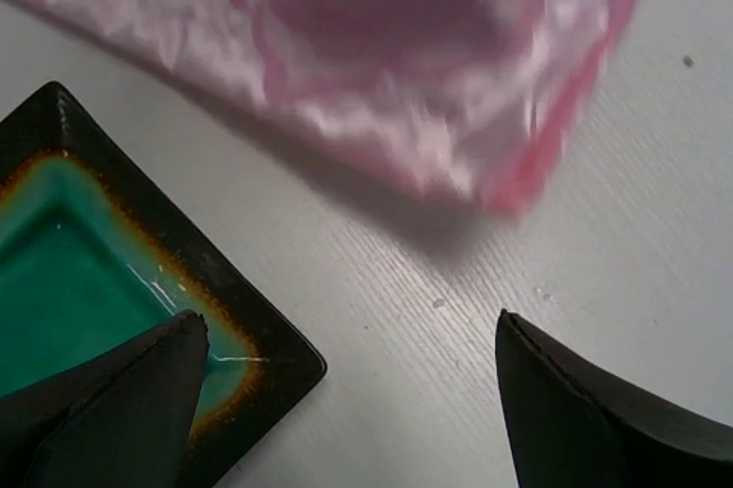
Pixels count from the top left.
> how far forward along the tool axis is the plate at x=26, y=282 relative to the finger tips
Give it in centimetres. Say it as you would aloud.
Ten centimetres
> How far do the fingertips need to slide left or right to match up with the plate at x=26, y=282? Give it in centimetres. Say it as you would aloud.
Left seventeen centimetres
